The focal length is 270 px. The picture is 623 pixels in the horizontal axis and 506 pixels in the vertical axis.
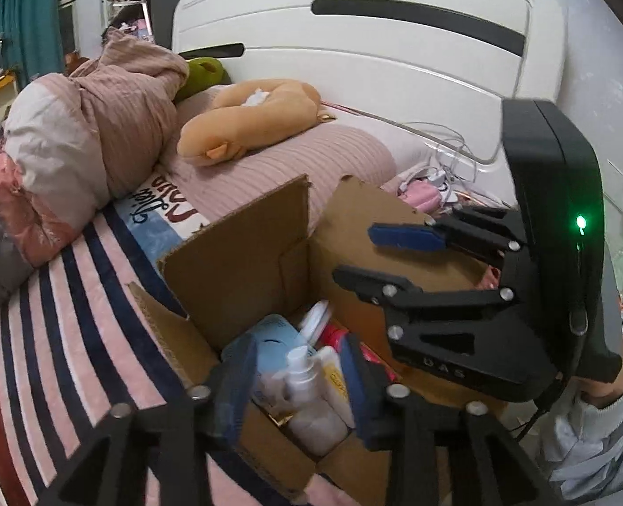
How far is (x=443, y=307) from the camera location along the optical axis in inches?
4.60

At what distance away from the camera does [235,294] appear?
22.2 cm

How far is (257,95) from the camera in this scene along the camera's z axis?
1.674 feet

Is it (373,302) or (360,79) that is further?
(360,79)

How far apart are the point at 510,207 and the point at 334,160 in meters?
0.399

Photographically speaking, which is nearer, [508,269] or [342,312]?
[508,269]

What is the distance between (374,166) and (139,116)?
0.455m

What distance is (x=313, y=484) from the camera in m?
0.185

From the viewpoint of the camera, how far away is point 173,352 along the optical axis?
112 millimetres

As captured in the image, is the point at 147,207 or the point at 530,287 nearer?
the point at 530,287

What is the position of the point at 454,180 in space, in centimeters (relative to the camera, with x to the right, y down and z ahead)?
(30.4, -15.8, 50.8)

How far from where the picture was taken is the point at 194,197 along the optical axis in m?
0.475

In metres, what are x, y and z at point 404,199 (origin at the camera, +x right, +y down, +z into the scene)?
(0.154, -0.090, 0.426)

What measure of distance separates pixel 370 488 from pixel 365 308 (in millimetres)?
160

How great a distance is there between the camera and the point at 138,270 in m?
0.365

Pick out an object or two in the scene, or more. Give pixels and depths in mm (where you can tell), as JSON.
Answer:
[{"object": "white spray bottle", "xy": [314, 395], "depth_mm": 213}, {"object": "light blue pack", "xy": [274, 338], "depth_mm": 263}, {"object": "open cardboard box", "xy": [234, 272], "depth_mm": 206}, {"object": "striped sheet", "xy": [56, 325]}]

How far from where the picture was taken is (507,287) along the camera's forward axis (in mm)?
107
